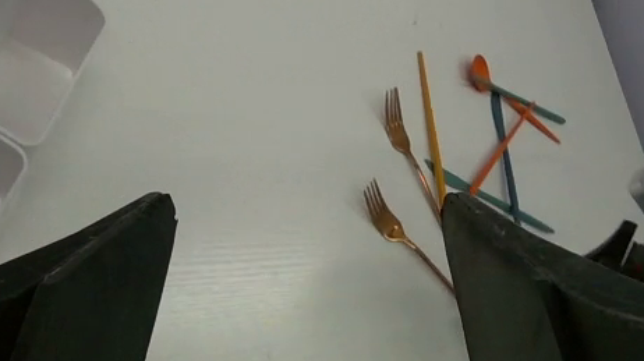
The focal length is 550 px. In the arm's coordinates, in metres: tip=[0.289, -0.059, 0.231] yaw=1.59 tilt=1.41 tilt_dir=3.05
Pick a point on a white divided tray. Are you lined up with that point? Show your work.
White divided tray: pixel (7, 57)
Spot straight below the gripper: (105, 317)
Offset right in the image ≈ -0.086 m
Offset up in the image ≈ 0.146 m
Image right, in the arm's axes = (cos(yaw), sin(yaw)) = (cos(1.59), sin(1.59)) = (-0.019, 1.000)
Image up, in the arm's axes = (-sin(yaw), cos(yaw)) = (-1.000, -0.019)
Move = offset right × image right + offset up × image up = -0.086 × (-0.019, 1.000) + 0.146 × (-1.000, -0.019) = (-0.144, -0.089) m
Goal = tip + move = (0.289, -0.059) + (-0.144, -0.089) = (0.145, -0.148) m
Length of the move = √((-0.144)² + (-0.089)²) = 0.169 m
Lined up (within 0.02 m)? 0.169 ≥ 0.02, so no
